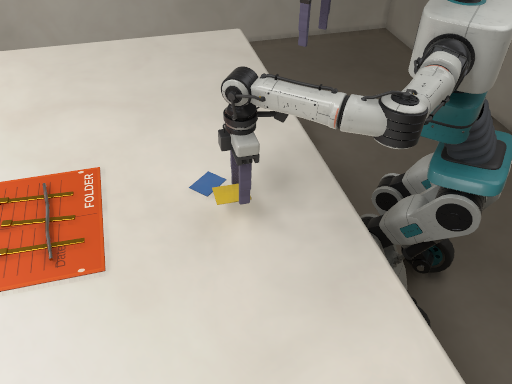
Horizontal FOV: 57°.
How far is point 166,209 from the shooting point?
1.125 m

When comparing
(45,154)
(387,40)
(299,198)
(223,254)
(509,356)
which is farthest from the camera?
(387,40)

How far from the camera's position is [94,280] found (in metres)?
0.964

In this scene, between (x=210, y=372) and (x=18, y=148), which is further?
(x=18, y=148)

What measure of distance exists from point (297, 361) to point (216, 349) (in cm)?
14.6

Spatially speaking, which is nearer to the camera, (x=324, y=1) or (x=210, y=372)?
(x=210, y=372)

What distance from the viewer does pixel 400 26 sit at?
3765 millimetres

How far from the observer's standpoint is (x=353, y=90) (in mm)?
3172

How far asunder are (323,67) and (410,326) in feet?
9.135

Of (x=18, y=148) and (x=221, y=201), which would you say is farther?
(x=18, y=148)

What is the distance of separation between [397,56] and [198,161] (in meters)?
2.778

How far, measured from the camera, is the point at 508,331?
1794 millimetres

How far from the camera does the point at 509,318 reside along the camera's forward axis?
1.838 meters

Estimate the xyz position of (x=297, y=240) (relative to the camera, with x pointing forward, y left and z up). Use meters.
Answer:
(1.056, -0.093, -0.108)

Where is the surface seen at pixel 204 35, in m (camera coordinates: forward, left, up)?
(1.888, 0.206, 0.626)

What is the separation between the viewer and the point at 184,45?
181.5cm

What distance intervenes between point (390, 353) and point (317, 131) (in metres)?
2.053

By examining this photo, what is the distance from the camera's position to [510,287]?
6.400 feet

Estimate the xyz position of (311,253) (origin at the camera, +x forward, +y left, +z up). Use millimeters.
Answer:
(1028, -121, -134)

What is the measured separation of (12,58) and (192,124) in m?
0.810

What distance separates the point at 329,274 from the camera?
3.231 ft

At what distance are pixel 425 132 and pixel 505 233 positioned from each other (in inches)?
46.81

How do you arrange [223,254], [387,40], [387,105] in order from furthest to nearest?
[387,40]
[223,254]
[387,105]
